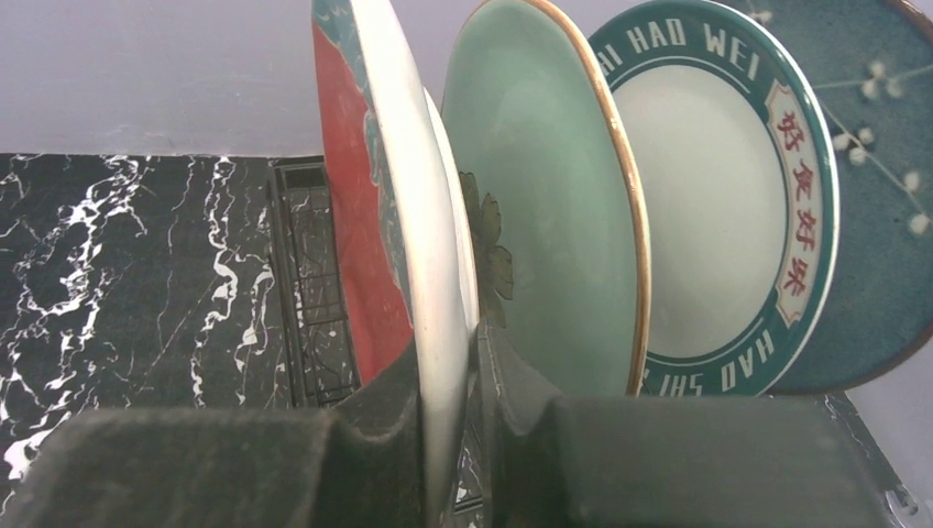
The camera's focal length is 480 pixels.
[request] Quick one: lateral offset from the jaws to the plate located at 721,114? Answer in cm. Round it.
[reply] right 12 centimeters
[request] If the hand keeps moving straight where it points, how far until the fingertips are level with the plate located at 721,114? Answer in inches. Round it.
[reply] 4 inches
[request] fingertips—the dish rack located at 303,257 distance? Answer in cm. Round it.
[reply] 43 centimeters
